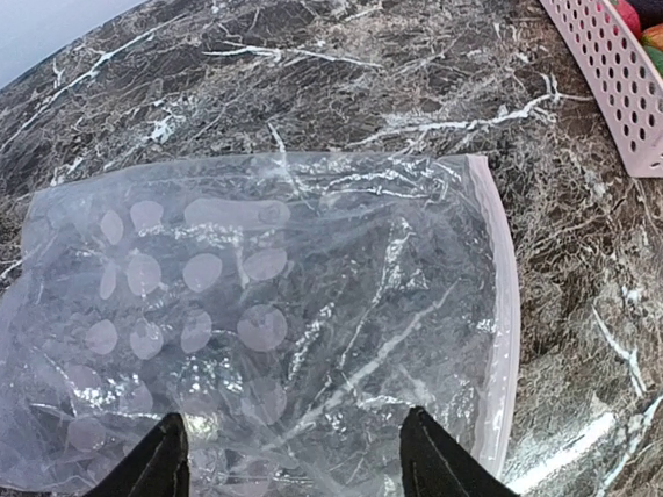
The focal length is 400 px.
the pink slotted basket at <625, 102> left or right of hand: right
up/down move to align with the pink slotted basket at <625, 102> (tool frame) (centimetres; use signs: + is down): -8.0
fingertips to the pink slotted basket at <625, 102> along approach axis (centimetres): 16.5
